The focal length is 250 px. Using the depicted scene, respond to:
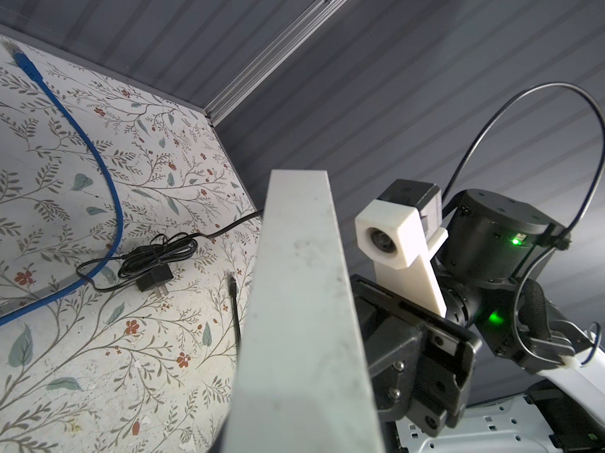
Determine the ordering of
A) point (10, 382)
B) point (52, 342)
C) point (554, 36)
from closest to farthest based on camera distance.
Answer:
point (10, 382), point (52, 342), point (554, 36)

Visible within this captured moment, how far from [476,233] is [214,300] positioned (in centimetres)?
36.4

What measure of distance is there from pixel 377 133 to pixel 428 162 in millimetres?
137

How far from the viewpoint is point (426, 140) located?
2.003ft

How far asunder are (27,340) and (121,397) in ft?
0.32

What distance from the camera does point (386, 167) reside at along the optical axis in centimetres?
64.4

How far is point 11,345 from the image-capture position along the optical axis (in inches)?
7.97

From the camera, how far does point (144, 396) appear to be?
26.6 cm

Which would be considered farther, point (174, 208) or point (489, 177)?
point (489, 177)

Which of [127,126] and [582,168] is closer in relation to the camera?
[127,126]

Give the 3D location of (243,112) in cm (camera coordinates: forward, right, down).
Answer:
(73.8, -17.4, -31.1)

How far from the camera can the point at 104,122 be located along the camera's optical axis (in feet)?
1.27

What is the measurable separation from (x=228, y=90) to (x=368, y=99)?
1.266ft

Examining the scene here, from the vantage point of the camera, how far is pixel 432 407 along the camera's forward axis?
167 mm

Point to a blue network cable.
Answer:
[99,158]

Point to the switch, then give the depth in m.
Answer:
(297, 313), 0.049 m

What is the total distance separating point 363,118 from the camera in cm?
64.4

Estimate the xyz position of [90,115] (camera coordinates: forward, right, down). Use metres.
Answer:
(0.372, -0.319, -0.156)

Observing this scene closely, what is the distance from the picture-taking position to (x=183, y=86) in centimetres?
62.3
